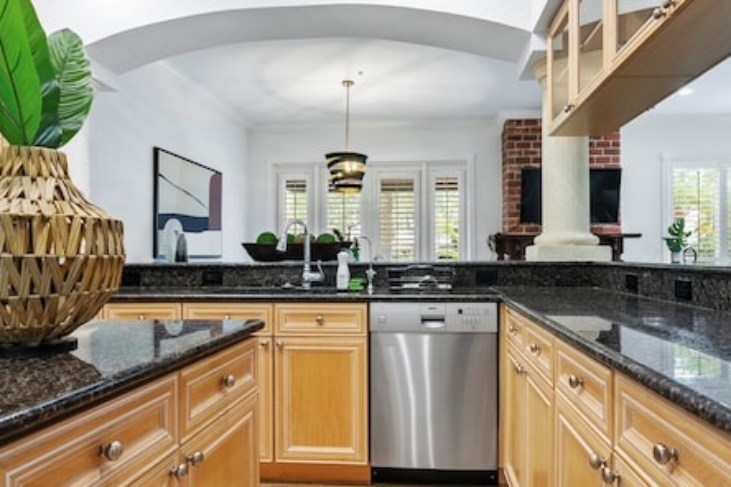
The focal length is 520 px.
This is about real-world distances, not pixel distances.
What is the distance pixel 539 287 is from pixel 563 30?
50.4 inches

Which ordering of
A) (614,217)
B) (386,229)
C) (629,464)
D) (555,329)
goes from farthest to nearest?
1. (386,229)
2. (614,217)
3. (555,329)
4. (629,464)

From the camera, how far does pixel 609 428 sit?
99 cm

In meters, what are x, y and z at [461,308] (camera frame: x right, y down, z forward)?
(0.44, 0.30, 2.34)

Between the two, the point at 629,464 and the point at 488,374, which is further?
the point at 488,374

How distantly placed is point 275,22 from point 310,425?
2.21 metres

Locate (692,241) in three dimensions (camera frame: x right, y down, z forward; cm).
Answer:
(388, -3, 597)

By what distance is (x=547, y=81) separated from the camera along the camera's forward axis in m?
2.62

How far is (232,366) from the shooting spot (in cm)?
127

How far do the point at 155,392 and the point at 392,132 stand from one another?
594 cm

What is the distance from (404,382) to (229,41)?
232cm

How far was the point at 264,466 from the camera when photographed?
2.46m

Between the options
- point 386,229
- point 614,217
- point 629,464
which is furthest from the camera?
point 386,229

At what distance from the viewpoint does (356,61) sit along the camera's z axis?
4522 millimetres

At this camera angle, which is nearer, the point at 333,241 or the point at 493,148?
the point at 333,241

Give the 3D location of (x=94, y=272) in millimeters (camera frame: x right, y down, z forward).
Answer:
(-486, 53, 962)

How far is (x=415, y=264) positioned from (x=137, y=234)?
7.58 feet

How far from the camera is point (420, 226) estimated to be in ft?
21.5

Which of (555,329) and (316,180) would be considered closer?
(555,329)

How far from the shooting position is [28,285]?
0.90 m

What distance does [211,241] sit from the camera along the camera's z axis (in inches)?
211

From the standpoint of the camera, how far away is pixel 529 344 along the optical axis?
5.81 feet

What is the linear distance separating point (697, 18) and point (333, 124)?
556cm
